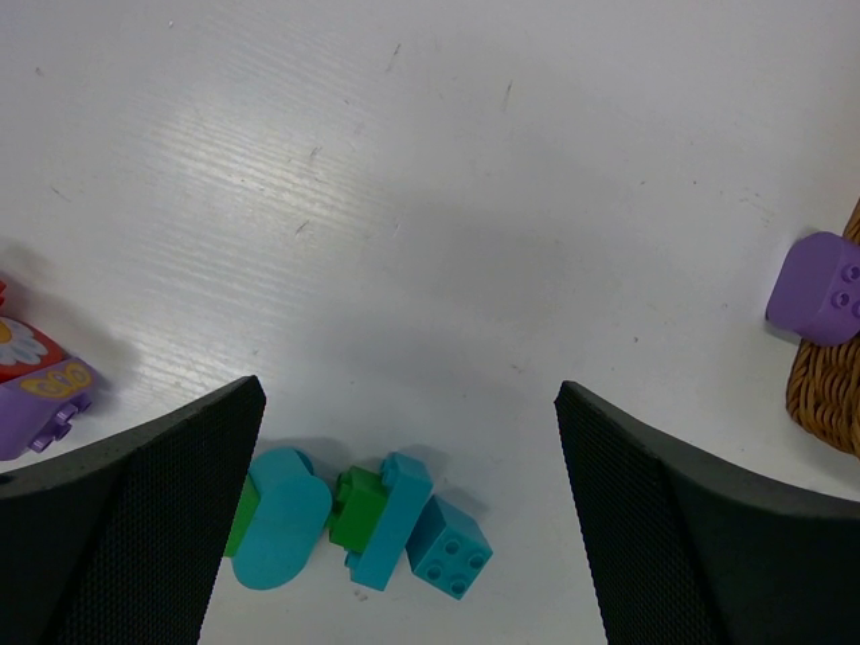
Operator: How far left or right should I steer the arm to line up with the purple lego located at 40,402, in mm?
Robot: Close to 155mm left.
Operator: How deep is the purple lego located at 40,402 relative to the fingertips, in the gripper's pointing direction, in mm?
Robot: 29mm ahead.
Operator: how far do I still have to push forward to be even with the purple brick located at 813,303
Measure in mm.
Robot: About 123mm, forward only.
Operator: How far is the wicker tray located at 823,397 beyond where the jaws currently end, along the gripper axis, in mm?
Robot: Something like 89mm.
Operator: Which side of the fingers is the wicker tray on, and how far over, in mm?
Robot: 244mm right.
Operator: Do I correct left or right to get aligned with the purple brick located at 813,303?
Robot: From what I can see, right.
